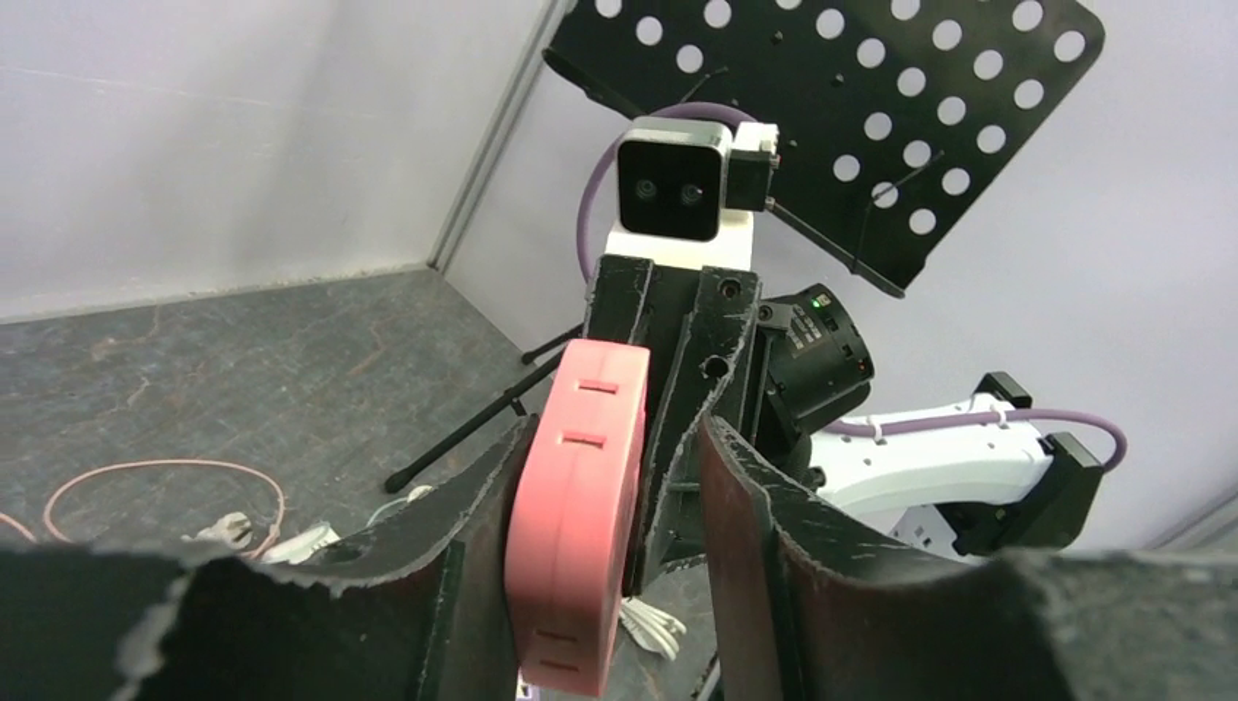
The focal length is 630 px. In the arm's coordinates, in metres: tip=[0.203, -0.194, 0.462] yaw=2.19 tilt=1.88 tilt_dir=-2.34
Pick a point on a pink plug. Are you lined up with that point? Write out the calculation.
Pink plug: at (577, 511)
Where the gripper would land if it went straight down: below the image
Offset right in the image ≈ -0.015 m
Offset up in the image ≈ -0.045 m (measured in the arm's xy plane; from this camera angle, the point appears above the landing spot)
Image right, in the arm's axes = (cos(yaw), sin(yaw)) = (cos(2.19), sin(2.19)) = (-0.580, 0.814)
Image up, in the arm's axes = (-sin(yaw), cos(yaw)) = (-0.814, -0.580)
Move = offset right × image right + offset up × image up = -0.015 × (-0.580, 0.814) + (-0.045) × (-0.814, -0.580) = (0.045, 0.014) m
New position = tip + move = (0.203, -0.194) + (0.045, 0.014) = (0.248, -0.180) m
Length of the move = √(0.045² + 0.014²) = 0.047 m
Lined up (within 0.02 m)? 0.047 ≥ 0.02, so no
